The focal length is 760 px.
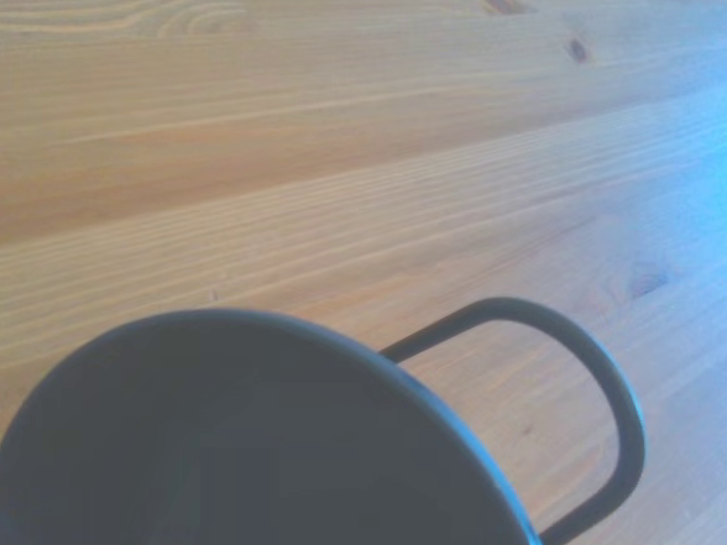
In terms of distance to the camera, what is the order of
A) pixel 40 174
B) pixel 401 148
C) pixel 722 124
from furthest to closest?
pixel 722 124, pixel 401 148, pixel 40 174

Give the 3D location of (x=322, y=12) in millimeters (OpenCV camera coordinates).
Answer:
(-20, -129, 377)

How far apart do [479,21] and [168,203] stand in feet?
0.786

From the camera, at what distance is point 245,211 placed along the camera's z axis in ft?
0.966

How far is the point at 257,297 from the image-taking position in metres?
0.277

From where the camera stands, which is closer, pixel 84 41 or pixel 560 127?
pixel 84 41

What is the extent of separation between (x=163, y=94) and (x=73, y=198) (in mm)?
65

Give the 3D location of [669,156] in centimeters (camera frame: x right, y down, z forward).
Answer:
(18.1, -6.9, 45.6)

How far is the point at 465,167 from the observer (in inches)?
14.47

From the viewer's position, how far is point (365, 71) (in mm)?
371

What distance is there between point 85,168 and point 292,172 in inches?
3.24

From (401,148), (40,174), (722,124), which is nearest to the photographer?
(40,174)

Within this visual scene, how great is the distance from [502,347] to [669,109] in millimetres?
254

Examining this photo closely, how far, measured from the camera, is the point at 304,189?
314 millimetres

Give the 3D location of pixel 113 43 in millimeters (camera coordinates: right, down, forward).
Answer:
(-101, -92, 307)

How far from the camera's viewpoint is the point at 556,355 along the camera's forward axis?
1.083ft

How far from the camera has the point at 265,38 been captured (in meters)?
0.349

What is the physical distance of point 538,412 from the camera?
12.17 inches

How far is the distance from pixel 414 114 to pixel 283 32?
7.3 cm

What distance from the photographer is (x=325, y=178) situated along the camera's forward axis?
0.323 metres

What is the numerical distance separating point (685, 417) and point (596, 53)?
0.793 feet

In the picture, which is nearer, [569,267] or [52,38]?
[52,38]

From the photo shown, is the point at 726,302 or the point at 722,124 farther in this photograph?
the point at 722,124
